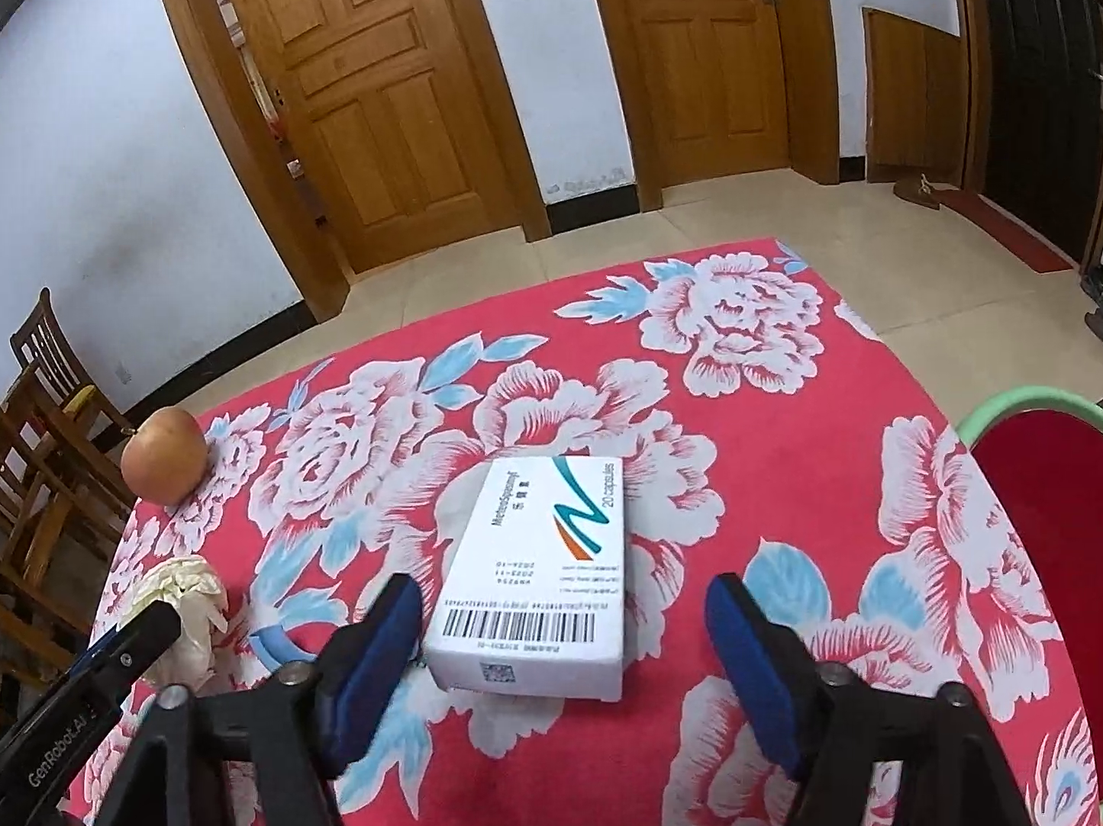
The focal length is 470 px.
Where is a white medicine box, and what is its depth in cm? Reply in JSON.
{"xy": [540, 576], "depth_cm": 12.2}
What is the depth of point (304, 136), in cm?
133.5
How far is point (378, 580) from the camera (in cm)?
18.0
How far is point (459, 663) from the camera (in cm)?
10.4
